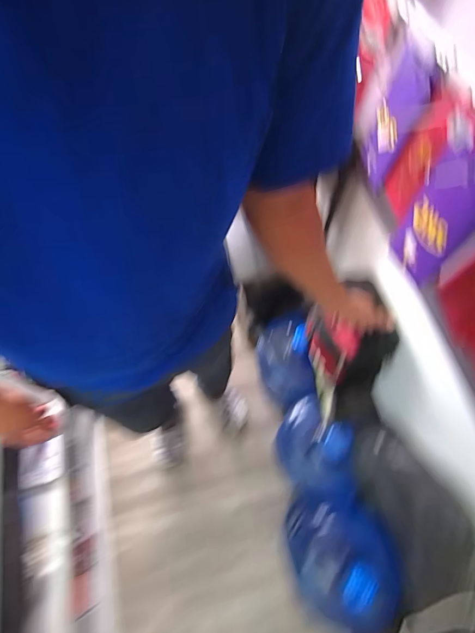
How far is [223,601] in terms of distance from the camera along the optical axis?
3.377 feet

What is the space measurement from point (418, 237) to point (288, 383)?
63.5 centimetres

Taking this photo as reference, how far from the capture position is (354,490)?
79.2 centimetres

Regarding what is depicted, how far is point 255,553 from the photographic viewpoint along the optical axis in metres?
1.076

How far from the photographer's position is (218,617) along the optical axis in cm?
101.1

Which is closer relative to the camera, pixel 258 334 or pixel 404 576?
pixel 404 576

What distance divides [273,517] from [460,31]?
1263 millimetres

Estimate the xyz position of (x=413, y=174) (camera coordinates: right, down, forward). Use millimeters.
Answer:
(242, -197, 448)

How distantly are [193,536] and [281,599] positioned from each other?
331 millimetres

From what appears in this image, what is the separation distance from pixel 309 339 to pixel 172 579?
36.41 inches

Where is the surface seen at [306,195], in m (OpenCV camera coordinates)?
(0.084, -0.148, 0.397)

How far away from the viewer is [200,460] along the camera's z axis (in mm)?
1227

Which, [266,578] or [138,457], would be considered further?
[138,457]

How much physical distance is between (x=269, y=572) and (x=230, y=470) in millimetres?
325

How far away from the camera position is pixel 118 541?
3.558ft

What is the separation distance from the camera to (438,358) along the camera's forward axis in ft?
1.730

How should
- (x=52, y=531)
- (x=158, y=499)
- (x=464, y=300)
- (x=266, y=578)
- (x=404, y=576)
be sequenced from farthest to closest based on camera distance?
(x=158, y=499) → (x=266, y=578) → (x=52, y=531) → (x=404, y=576) → (x=464, y=300)

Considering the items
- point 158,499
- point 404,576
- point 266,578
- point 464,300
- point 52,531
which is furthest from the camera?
point 158,499

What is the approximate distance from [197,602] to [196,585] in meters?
0.041

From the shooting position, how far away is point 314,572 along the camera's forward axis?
0.734 m

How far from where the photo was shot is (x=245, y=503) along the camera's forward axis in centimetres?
114.8

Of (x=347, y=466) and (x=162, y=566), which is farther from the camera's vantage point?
(x=162, y=566)

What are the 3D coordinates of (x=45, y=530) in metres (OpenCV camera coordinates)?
(-0.493, 0.548, 0.833)
